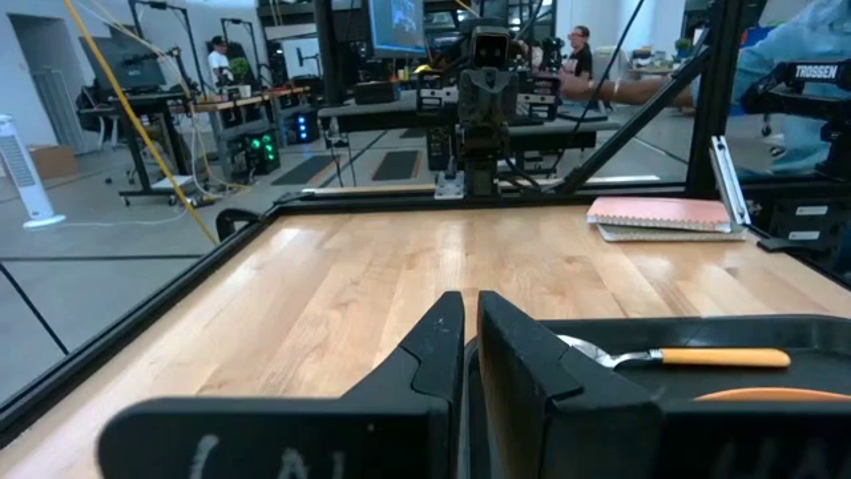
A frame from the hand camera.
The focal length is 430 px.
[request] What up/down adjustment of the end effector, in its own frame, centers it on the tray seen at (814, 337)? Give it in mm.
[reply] 138 down
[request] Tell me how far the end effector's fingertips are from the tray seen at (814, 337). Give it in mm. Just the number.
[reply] 398
